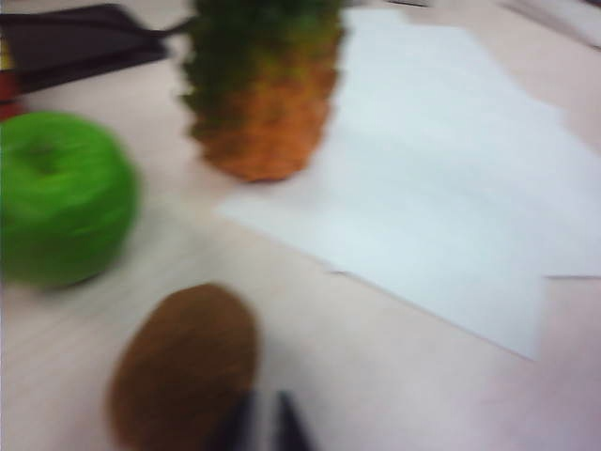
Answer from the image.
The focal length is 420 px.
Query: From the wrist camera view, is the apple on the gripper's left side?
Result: Yes
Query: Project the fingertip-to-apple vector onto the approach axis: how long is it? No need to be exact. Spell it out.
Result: Ten centimetres
